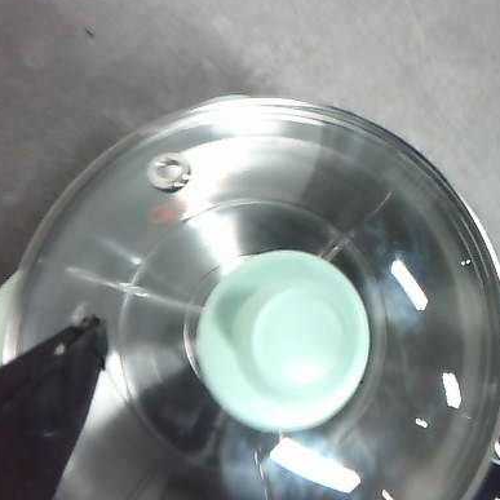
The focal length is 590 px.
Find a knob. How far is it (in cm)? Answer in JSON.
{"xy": [282, 337], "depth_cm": 14.4}
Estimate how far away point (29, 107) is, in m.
0.326
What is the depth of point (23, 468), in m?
0.095
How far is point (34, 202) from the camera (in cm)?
31.6
